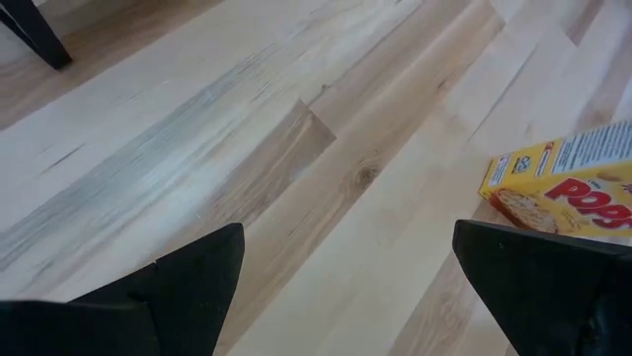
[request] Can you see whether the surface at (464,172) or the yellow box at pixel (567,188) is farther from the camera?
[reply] the surface at (464,172)
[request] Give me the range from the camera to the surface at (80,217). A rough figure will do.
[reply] roughly 18 cm
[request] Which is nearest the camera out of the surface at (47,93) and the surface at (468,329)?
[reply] the surface at (47,93)
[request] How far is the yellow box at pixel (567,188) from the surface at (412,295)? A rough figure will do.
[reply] roughly 13 cm
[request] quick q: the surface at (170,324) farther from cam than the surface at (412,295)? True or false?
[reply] false
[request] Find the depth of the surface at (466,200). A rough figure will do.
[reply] roughly 28 cm
